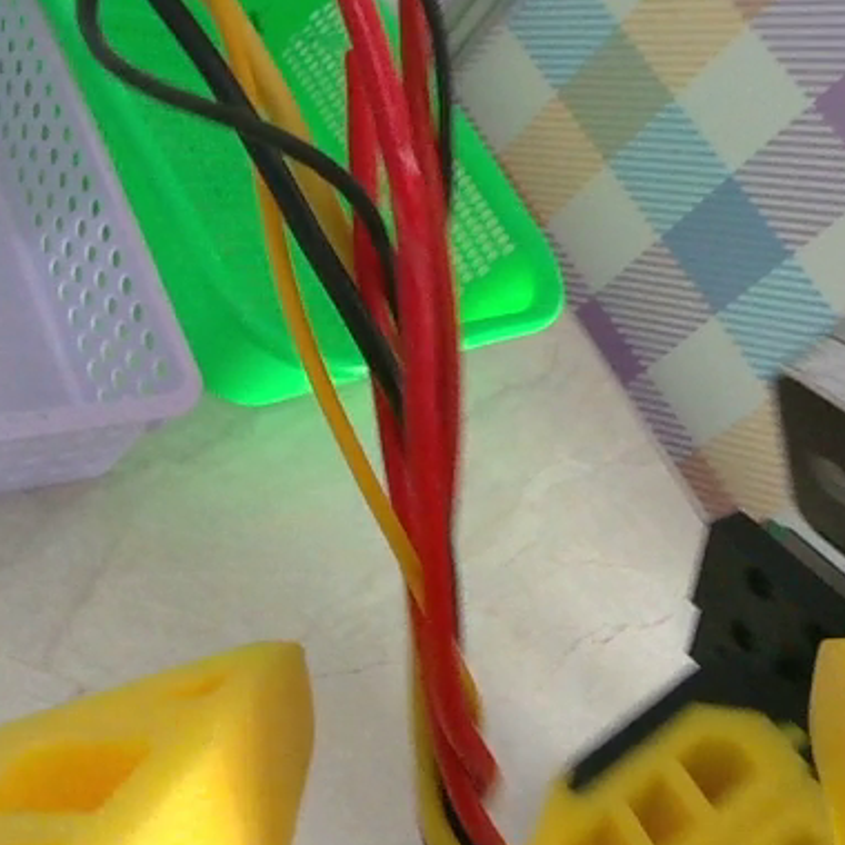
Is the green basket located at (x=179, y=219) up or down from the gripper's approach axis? down
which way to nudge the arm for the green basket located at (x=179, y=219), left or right left
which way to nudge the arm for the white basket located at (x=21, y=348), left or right left
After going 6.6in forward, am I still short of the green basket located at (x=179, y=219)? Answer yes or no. yes
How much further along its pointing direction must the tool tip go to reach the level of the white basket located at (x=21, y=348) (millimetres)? 295
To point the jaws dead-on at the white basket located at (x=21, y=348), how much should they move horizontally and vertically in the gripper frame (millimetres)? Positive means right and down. (-247, 100)
